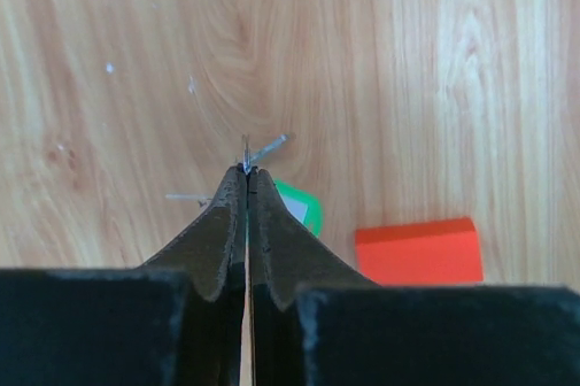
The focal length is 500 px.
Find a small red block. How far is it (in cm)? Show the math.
Position in the image: (417, 249)
Edges: (358, 262), (480, 249)
Size in pixels = √((480 - 358)² + (262 - 249)²) = 123 px
True size ≈ 5.1 cm
Distance = focal length · true size / size in pixels = 500 · 5.1 / 123 = 20.7 cm
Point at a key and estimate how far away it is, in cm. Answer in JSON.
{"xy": [273, 145], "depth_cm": 22.3}
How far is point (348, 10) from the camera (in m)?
0.201
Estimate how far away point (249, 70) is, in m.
0.216
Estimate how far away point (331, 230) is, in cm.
22.9
